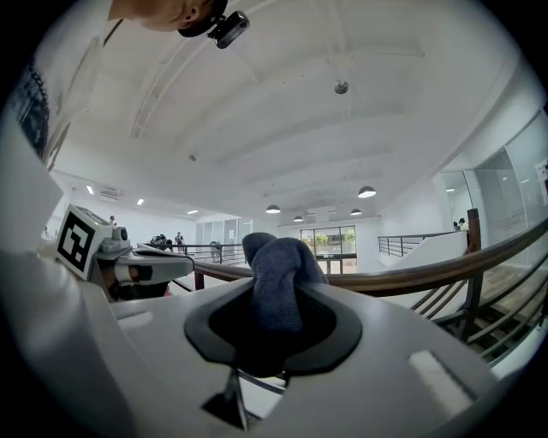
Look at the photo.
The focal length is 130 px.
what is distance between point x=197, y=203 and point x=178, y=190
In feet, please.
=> 2.2 ft.
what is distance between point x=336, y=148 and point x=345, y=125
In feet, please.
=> 2.5 ft.
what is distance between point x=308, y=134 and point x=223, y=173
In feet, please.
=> 9.7 ft.
